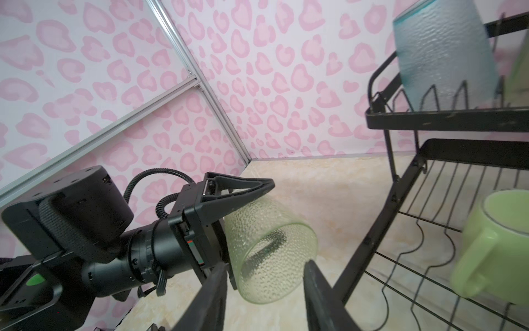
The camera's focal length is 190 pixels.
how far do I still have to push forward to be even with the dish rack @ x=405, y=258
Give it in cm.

Estimated 14 centimeters.

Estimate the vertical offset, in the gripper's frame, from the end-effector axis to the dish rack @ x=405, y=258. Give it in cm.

Move 17 centimeters down.

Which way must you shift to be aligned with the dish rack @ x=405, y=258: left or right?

Hmm, right.

